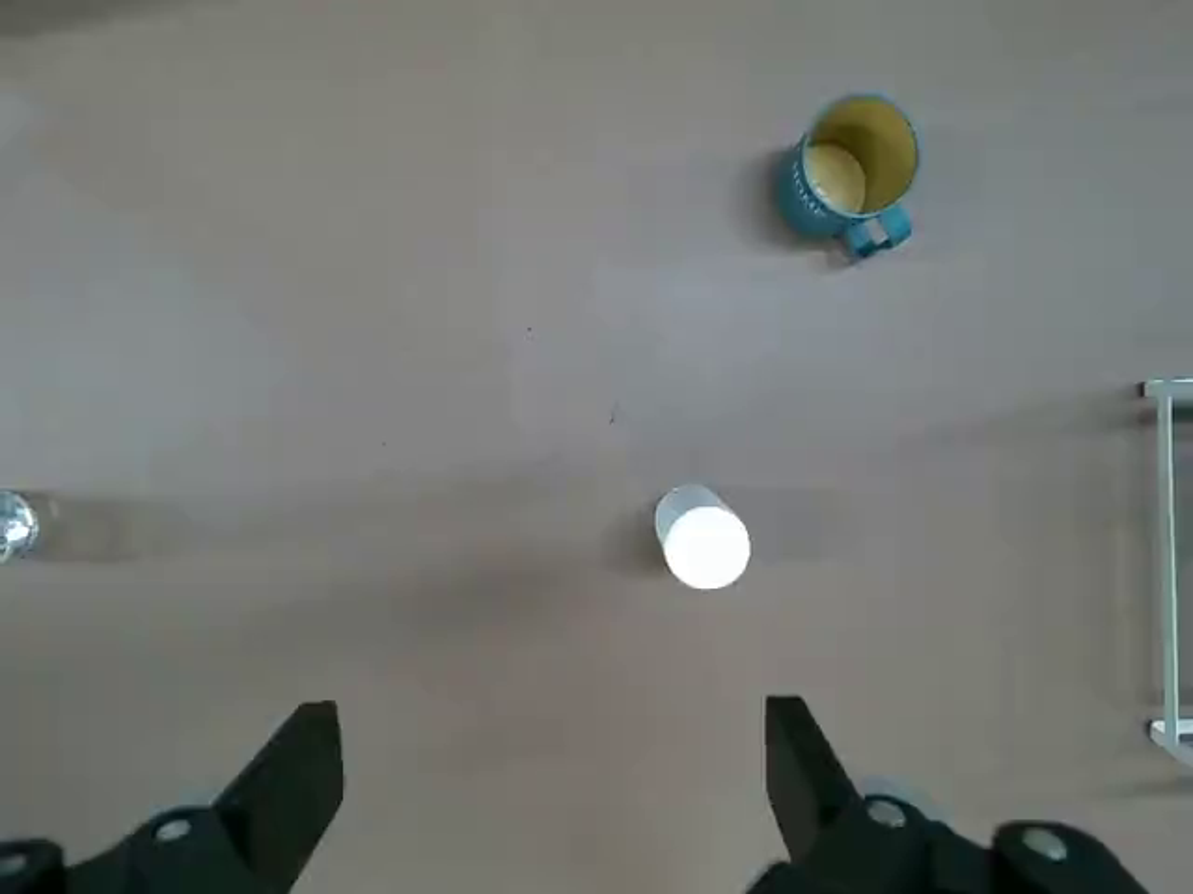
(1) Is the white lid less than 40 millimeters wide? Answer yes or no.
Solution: no
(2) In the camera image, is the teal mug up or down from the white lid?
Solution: up
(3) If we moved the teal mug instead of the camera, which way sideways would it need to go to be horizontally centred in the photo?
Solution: left
